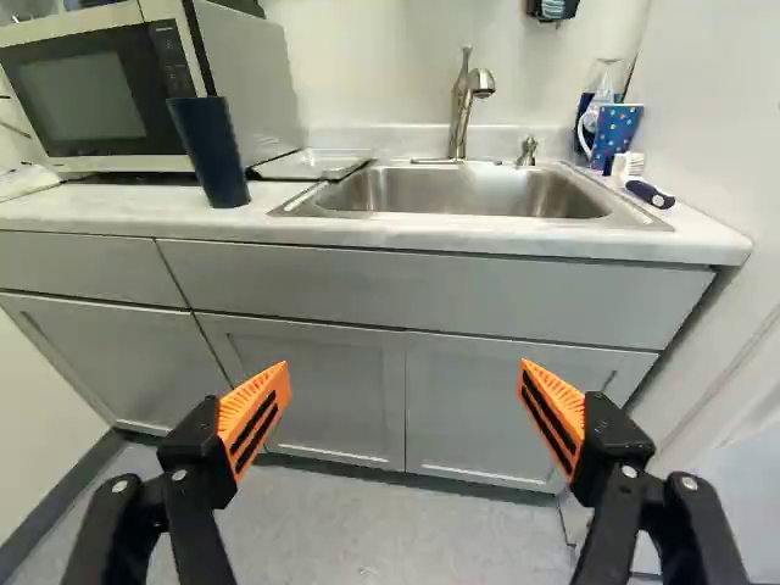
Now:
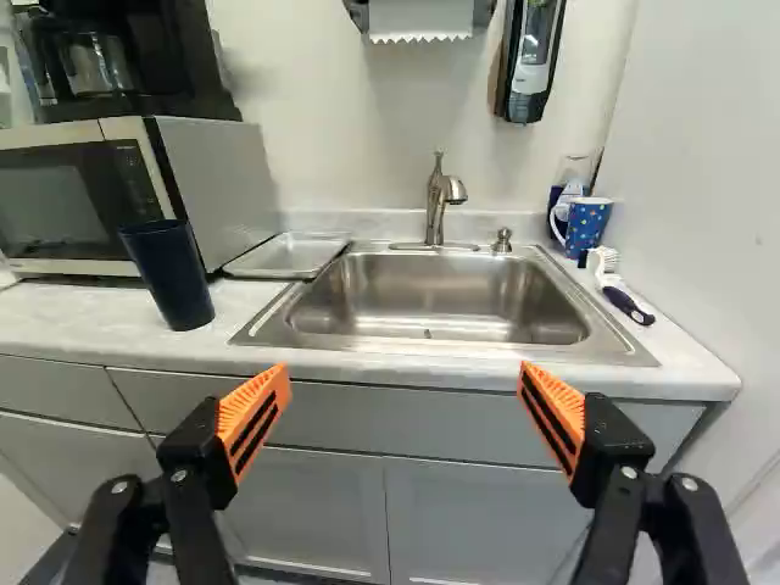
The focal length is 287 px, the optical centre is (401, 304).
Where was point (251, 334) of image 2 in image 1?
[286, 210]
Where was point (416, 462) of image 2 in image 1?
[436, 336]
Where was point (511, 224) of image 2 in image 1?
[536, 138]
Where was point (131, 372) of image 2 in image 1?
[179, 242]
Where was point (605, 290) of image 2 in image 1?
[628, 185]
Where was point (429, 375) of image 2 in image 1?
[454, 239]
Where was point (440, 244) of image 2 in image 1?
[463, 158]
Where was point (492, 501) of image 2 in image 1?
[504, 378]
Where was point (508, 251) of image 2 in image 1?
[532, 165]
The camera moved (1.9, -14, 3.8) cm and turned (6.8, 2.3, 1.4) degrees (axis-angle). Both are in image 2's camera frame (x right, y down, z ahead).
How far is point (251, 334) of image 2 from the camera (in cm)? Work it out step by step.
Match in image 1: (286, 210)
Lens distortion: small
Without the rotation = (286, 210) rotated by (-6.8, -2.3, -1.4) degrees = (274, 248)
Shift in y = 248 − 334 = -86 px
Pixels from centre = 248 − 304 = -56 px
Depth = (focal length × move down − pixels from centre × move ahead) / shift = (287 × (-14) − (-56) × 3.8) / (-86) = (-4018 − (-212.8)) / (-86) = -3805.2 / (-86) = 44.2 cm
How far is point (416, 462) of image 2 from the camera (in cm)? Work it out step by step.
Match in image 1: (436, 336)
Lens distortion: small
Without the rotation = (436, 336) rotated by (-6.8, -2.3, -1.4) degrees = (426, 370)
Shift in y = 370 − 462 = -92 px
Pixels from centre = 370 − 304 = 66 px
Depth = (focal length × move down − pixels from centre × move ahead) / shift = (287 × (-14) − 66 × 3.8) / (-92) = (-4018 − 250.8) / (-92) = -4268.8 / (-92) = 46.4 cm
